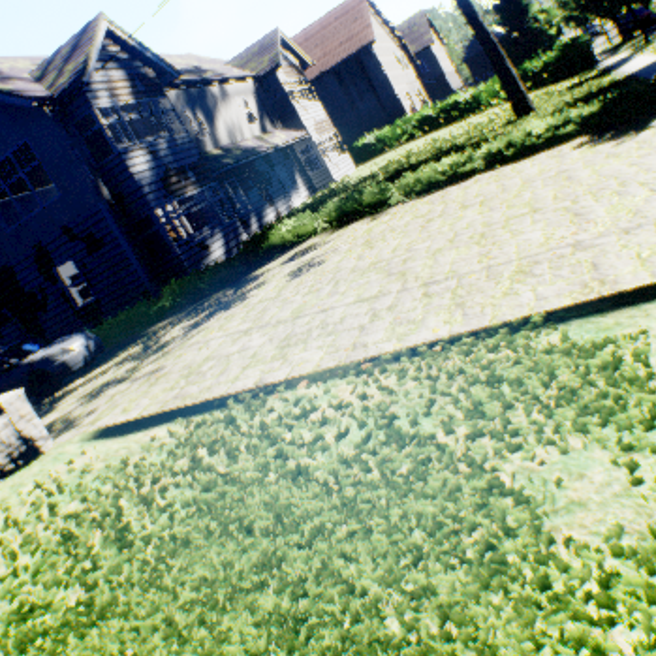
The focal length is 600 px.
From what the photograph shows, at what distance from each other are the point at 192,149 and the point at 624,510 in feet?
63.4

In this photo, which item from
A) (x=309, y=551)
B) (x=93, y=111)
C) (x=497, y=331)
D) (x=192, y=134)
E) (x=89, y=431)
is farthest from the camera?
(x=192, y=134)

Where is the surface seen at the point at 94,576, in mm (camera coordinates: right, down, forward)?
(-2045, 2109, 5546)

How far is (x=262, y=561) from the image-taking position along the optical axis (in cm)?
470

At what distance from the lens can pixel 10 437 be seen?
906 cm

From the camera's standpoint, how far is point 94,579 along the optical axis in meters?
5.40

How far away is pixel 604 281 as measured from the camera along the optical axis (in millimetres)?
6236

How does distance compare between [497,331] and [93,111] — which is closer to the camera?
[497,331]

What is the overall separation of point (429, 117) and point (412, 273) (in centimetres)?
3044

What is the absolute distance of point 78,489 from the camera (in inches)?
286

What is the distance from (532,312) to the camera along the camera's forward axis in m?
6.25

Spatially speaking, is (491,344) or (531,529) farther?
(491,344)

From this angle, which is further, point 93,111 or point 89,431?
point 93,111

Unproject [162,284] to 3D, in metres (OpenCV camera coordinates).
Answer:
(-5.20, -1.41, 18.57)

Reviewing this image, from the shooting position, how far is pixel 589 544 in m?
3.70

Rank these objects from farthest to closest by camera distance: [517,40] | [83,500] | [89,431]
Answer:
[517,40] → [89,431] → [83,500]

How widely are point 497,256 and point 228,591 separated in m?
5.69

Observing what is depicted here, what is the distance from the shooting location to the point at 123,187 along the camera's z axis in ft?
57.5

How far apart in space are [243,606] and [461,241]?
7.08 meters

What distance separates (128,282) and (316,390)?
1284cm

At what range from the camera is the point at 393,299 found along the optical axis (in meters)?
8.58

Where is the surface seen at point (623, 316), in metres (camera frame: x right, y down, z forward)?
(2.69, -0.14, 5.73)

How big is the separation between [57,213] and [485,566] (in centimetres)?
1774
